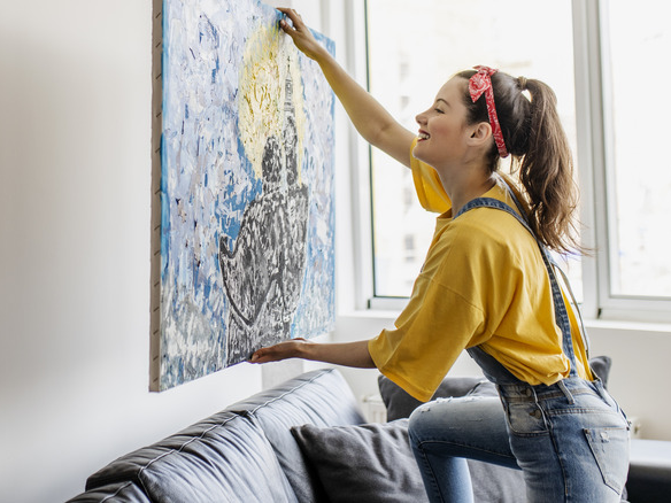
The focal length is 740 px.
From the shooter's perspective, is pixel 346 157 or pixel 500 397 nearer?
pixel 500 397

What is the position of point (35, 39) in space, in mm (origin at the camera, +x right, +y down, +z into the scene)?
(-624, -440, 1508)

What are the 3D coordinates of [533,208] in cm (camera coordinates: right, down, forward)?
(40, -9, 149)

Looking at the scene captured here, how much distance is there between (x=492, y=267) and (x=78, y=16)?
107 centimetres

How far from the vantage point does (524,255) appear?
137 centimetres

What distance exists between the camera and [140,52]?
1.85 metres

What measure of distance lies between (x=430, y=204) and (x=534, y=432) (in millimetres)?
662

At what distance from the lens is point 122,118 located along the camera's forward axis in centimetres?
178

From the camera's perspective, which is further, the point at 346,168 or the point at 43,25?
the point at 346,168

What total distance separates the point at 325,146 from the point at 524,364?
3.44ft

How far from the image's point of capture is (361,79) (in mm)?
3320

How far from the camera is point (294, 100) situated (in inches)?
77.2

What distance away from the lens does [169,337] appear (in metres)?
1.44

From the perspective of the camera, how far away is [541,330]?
1383mm

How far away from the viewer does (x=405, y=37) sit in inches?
129

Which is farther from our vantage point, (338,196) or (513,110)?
(338,196)

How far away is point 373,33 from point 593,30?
3.19 feet

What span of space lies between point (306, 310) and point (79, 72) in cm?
85

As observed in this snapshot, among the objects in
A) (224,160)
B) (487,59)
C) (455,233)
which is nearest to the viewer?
(455,233)

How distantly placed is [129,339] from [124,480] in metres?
0.53

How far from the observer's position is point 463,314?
132cm

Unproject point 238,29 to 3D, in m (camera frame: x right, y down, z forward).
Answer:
(-0.22, -0.51, 1.69)

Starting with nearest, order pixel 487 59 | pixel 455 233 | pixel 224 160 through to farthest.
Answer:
pixel 455 233 → pixel 224 160 → pixel 487 59
